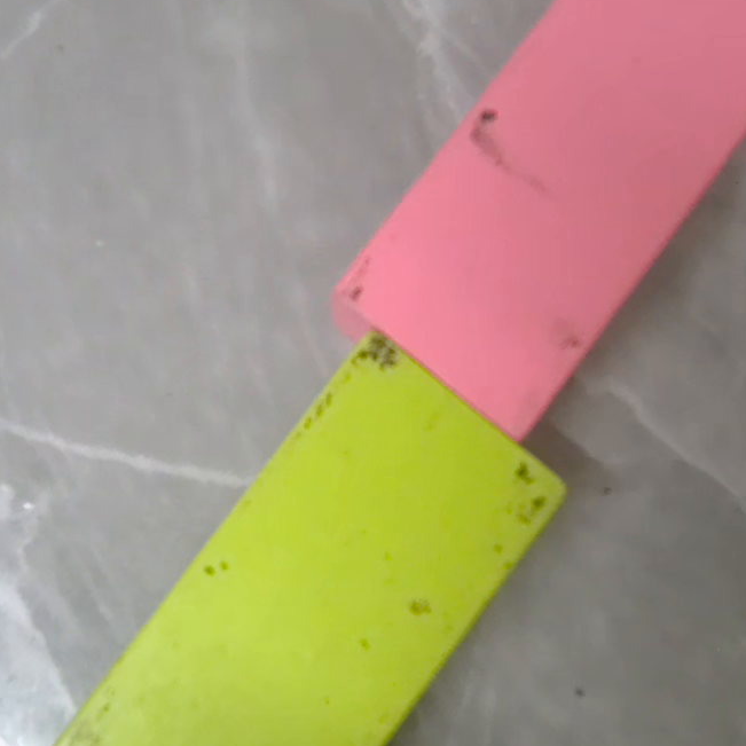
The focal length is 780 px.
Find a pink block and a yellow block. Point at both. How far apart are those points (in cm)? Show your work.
Pink block: at (512, 252), depth ≈ 9.3 cm
Yellow block: at (306, 629), depth ≈ 8.9 cm
Difference across the image ≈ 4.8 cm
Depth difference = 9.3 - 8.9 = 0.4 cm
Distance = √(difference across the image² + depth difference²) = √(4.8² + 0.4²) = 4.8 cm
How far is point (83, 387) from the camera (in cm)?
11.0
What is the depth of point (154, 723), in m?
0.089
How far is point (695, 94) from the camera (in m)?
0.094
